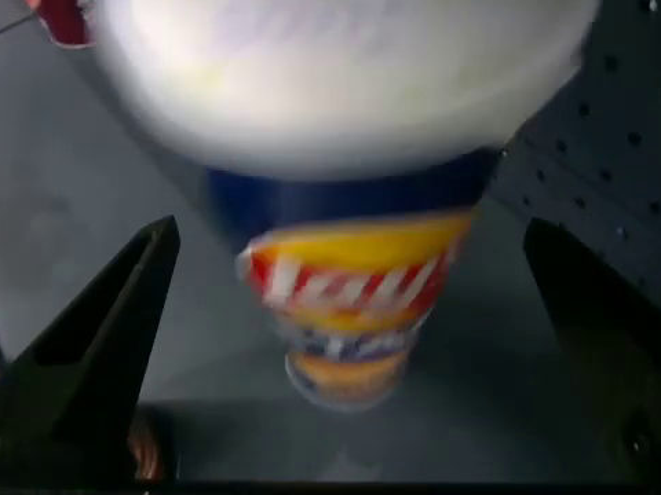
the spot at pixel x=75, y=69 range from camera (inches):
14.2
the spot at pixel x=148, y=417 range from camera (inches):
8.9
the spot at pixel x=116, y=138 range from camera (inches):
12.6
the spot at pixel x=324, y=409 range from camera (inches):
8.8
